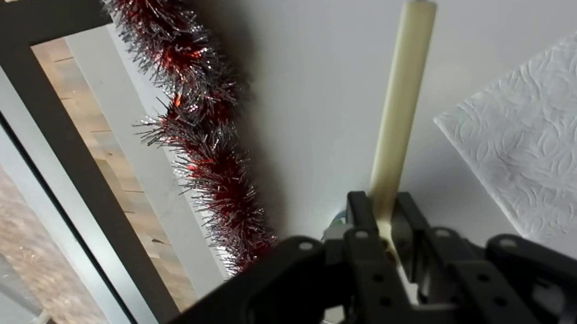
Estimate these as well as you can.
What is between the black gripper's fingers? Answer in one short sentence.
A pale cream stick-like object is between the gripper's fingers.

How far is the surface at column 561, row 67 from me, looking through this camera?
31.9 cm

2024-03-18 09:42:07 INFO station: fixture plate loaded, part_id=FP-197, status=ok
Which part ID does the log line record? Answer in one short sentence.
The log line records the part ID FP-197.

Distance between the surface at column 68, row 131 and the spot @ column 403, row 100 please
54.0 cm

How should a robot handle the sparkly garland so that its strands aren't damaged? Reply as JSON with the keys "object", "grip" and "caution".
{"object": "garland", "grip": "gentle pinch around the middle", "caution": "avoid crushing or snagging the thin strands"}

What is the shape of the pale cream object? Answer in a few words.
Long, thin and straight

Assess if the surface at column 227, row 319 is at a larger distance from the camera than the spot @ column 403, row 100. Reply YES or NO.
NO

